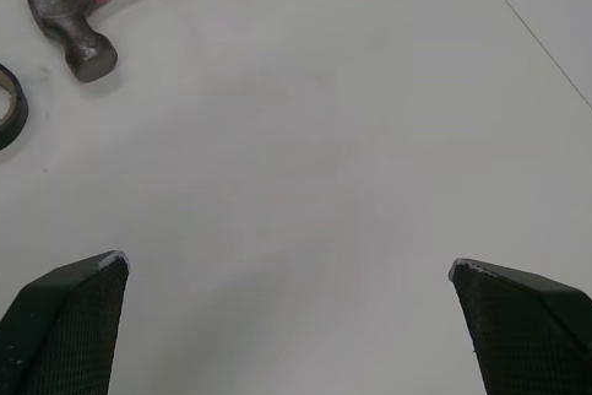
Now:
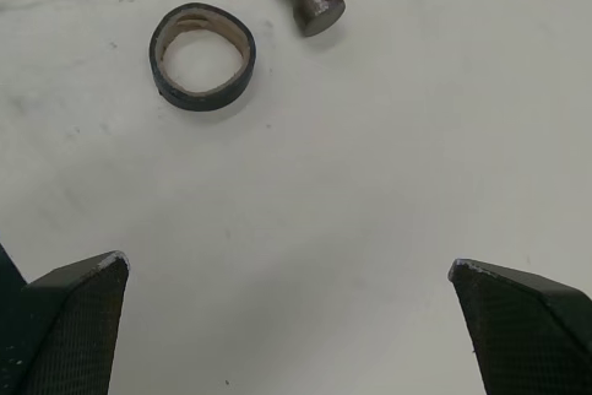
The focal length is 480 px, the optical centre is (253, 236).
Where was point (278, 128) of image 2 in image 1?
[57, 171]
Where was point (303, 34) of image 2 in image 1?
[79, 80]
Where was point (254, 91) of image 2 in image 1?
[30, 135]
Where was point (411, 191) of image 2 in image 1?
[196, 226]
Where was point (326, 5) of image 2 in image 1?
[93, 52]
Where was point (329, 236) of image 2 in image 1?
hidden
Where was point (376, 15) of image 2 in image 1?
[156, 61]
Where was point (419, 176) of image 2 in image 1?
[204, 210]
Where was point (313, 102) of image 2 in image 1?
[93, 144]
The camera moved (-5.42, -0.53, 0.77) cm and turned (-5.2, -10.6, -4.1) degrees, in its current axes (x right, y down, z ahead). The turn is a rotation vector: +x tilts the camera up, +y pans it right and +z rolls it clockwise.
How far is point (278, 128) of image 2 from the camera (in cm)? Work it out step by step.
Same point in image 1: (57, 171)
Lens distortion: small
With the camera's turn undone = (57, 171) rotated by (5.2, 10.6, 4.1) degrees = (158, 120)
Shift in x = 158 − 278 = -120 px
Pixels from centre = 158 − 253 = -95 px
Depth = (focal length × move right − pixels from centre × move ahead) ÷ shift = (480 × (-5.42) − (-95) × 0.77) ÷ (-120) = (-2601.6 − (-73.15)) ÷ (-120) = -2528.45 ÷ (-120) = 21.1 cm
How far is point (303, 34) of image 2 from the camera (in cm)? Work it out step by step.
Same point in image 1: (79, 80)
Lens distortion: small
With the camera's turn undone = (79, 80) rotated by (5.2, 10.6, 4.1) degrees = (183, 30)
Shift in x = 183 − 303 = -120 px
Pixels from centre = 183 − 253 = -70 px
Depth = (focal length × move right − pixels from centre × move ahead) ÷ shift = (480 × (-5.42) − (-70) × 0.77) ÷ (-120) = (-2601.6 − (-53.9)) ÷ (-120) = -2547.7 ÷ (-120) = 21.2 cm
